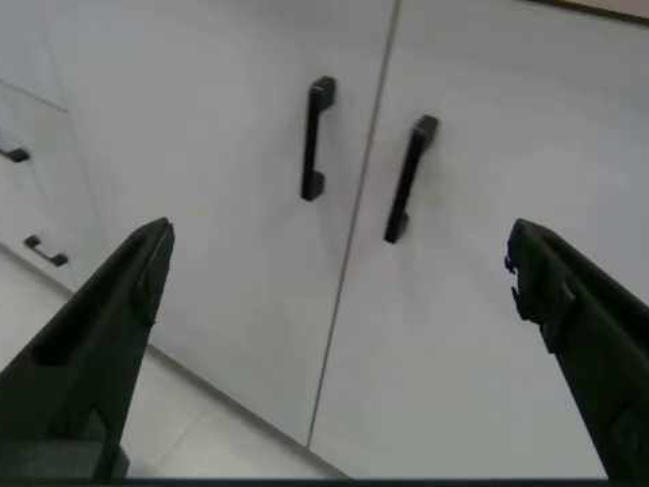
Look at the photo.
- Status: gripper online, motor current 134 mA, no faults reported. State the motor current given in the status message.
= 134 mA
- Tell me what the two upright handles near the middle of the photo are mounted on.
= They are mounted on two white cabinet doors, one on each side of the gap between them.
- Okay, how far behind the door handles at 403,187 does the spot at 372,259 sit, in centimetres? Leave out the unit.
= 8.7
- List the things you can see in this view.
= There are white cabinet doors, white drawers, black handles, a pale floor and two dark gripper fingers.
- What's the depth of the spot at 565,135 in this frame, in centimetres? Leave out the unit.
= 25.0
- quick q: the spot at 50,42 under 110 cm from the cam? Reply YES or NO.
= YES
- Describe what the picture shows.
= A gripper's two dark fingers frame a tilted view of white cabinet doors and drawers with black handles, above a pale floor.
